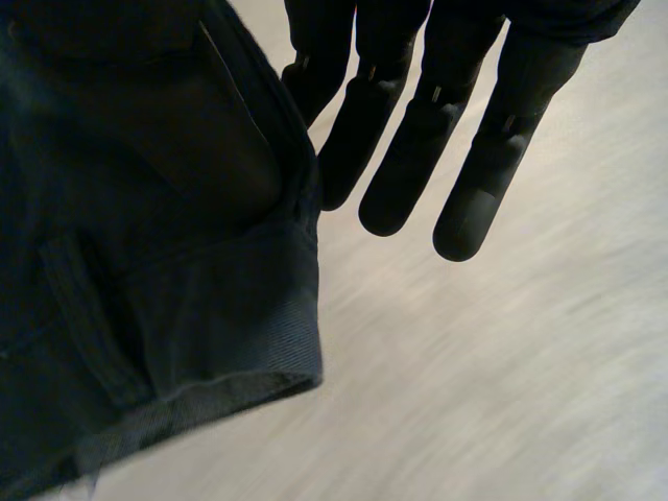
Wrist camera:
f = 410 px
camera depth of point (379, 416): 0.517 meters
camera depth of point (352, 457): 0.508 meters
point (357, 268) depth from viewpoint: 0.537 meters
